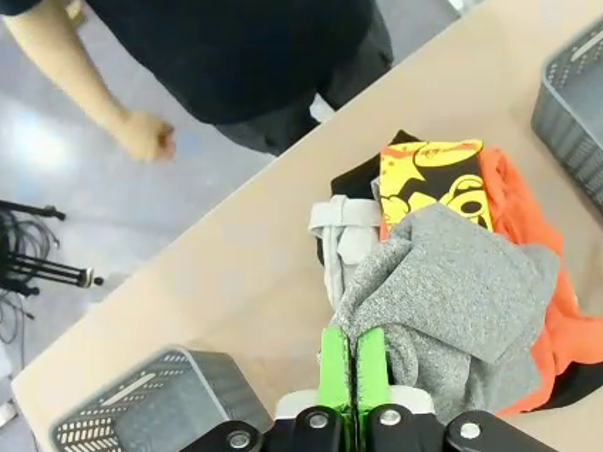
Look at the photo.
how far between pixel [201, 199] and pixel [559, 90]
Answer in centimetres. 125 cm
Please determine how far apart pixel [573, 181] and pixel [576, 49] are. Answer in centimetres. 16 cm
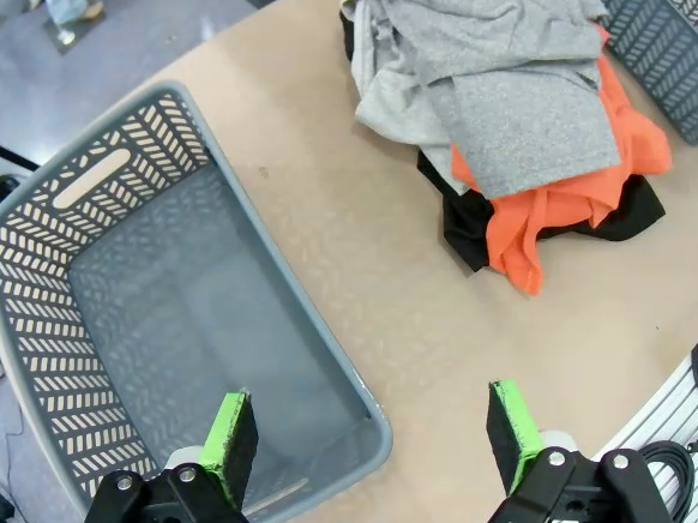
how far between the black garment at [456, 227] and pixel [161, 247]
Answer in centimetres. 27 cm
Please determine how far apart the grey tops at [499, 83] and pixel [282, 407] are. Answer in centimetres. 31 cm
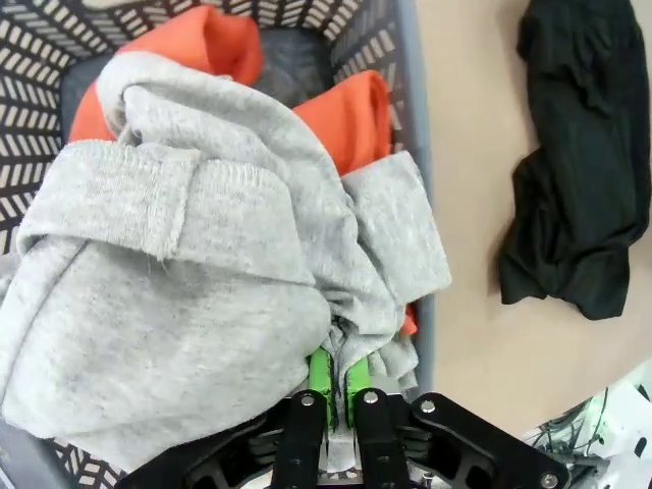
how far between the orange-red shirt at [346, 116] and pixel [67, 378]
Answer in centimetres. 13 cm
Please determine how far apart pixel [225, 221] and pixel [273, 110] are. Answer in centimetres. 4 cm
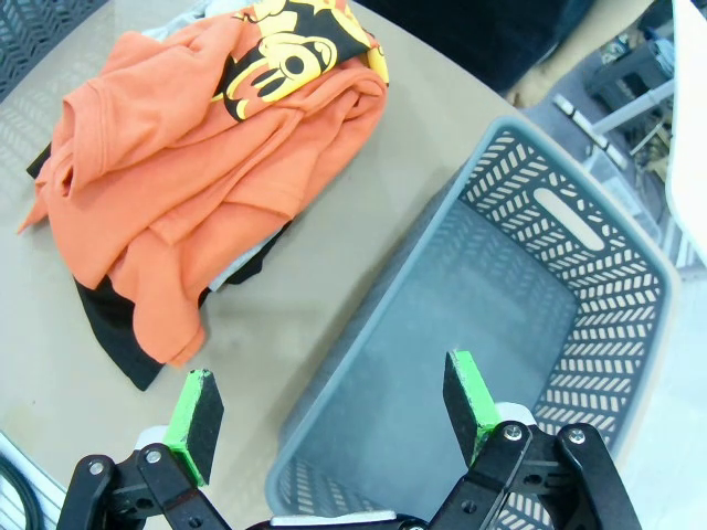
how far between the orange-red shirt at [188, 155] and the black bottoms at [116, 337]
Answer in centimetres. 16 cm
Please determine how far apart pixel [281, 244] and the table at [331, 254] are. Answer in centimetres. 4 cm
